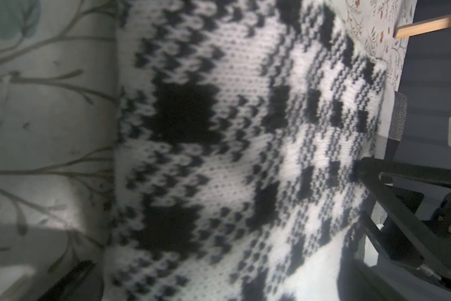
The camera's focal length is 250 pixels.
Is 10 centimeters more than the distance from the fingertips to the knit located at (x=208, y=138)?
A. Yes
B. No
A
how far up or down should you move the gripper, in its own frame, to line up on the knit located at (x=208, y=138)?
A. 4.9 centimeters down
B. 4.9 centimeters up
B
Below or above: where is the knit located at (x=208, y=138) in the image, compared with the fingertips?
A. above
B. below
A
